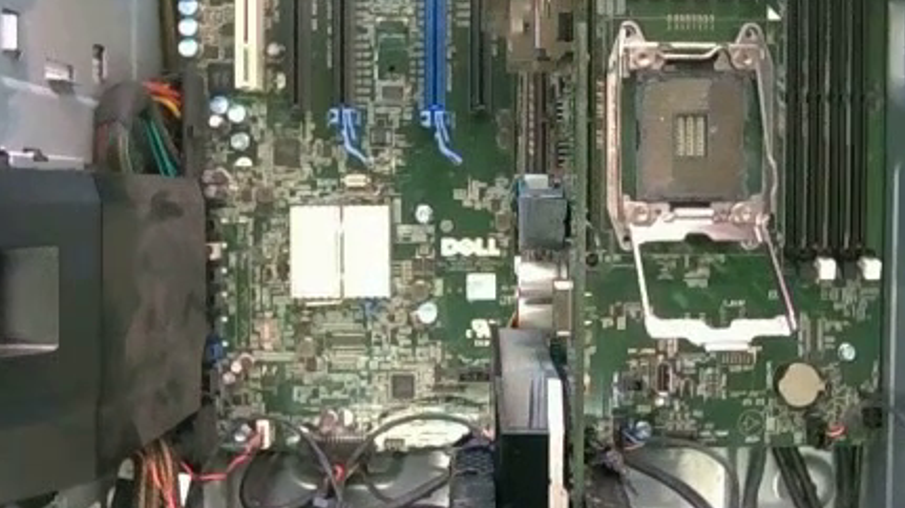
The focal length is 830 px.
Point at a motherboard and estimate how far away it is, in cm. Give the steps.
Location: (418, 189)
Opposite edges: (211, 109), (880, 109)
Span in pixels = 880 − 211 = 669 px
Physical span ≈ 30.2 cm
Depth = focal length × physical span / span in pixels = 830 × 30.2 / 669 = 37.5 cm
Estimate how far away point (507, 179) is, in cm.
37.4
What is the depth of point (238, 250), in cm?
37.1
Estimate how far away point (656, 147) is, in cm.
37.4
